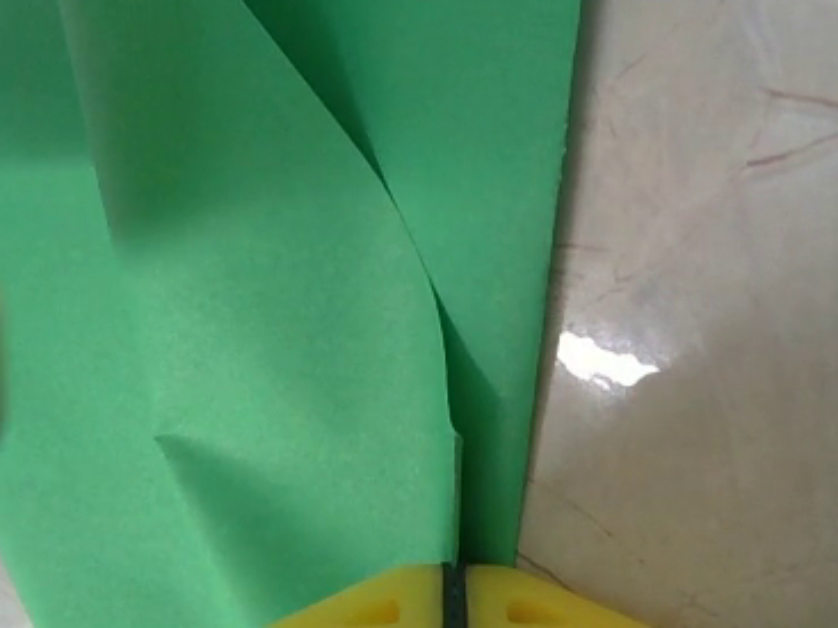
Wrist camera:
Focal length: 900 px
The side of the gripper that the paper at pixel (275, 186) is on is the left.
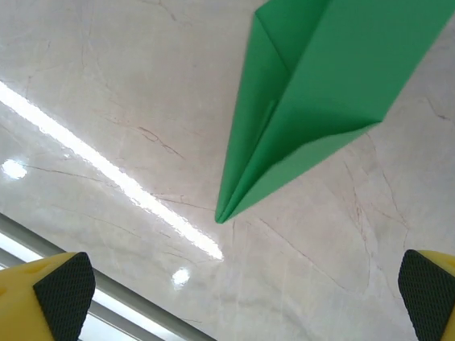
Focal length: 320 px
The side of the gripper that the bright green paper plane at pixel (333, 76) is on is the right.
